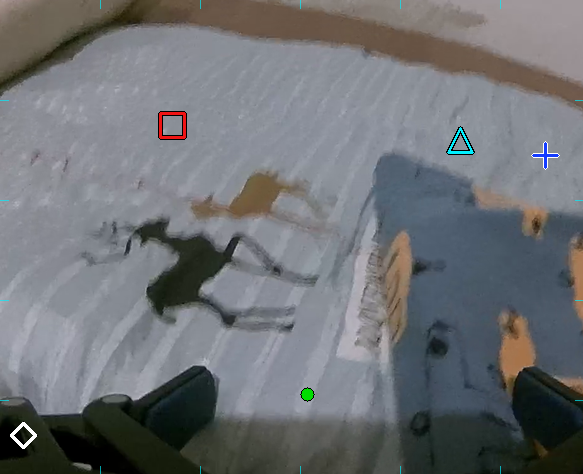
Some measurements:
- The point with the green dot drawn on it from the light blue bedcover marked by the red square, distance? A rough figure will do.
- 27 centimeters.
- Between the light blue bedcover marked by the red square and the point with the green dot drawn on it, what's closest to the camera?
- The point with the green dot drawn on it.
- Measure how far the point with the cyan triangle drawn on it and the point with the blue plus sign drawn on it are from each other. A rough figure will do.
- 9 centimeters.
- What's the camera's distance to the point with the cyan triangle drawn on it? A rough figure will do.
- 41 centimeters.
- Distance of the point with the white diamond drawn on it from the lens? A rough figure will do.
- 8 centimeters.
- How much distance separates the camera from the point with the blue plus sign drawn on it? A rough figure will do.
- 41 centimeters.
